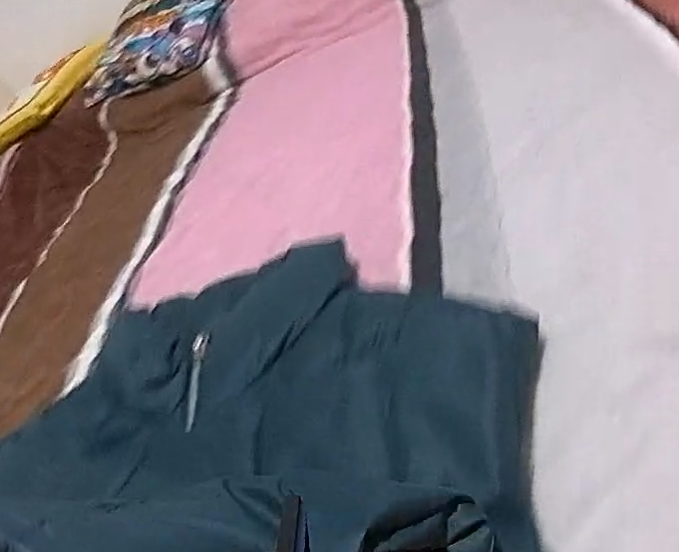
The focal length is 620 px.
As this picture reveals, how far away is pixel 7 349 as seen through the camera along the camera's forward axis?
77.7 centimetres

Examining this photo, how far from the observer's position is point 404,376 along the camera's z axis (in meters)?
0.350

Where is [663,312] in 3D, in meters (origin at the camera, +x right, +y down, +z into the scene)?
(0.199, 0.016, 0.338)

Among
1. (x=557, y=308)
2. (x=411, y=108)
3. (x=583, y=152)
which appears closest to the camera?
(x=557, y=308)

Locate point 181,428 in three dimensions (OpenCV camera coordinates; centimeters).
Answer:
(-11.1, 10.5, 40.8)

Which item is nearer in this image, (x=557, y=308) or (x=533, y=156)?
(x=557, y=308)

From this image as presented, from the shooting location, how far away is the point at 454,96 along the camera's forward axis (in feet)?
2.256

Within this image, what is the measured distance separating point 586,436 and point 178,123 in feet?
3.366

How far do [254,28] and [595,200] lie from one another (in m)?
0.881

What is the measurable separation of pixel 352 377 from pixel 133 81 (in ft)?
3.482

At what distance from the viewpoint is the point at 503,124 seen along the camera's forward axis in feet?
1.939

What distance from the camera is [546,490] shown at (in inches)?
11.19

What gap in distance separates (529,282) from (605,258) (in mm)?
57

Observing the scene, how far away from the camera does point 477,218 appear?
492mm

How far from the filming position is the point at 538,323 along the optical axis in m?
0.367

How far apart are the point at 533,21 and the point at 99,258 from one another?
2.269ft

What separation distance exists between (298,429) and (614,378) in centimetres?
18.8

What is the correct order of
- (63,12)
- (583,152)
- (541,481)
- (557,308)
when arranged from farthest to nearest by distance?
(63,12)
(583,152)
(557,308)
(541,481)

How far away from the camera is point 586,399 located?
12.47 inches

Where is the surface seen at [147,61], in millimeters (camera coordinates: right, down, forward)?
(-395, -460, 1183)

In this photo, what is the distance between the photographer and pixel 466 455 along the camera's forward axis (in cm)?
29.1

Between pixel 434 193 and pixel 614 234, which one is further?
pixel 434 193

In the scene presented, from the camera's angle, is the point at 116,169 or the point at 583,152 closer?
the point at 583,152
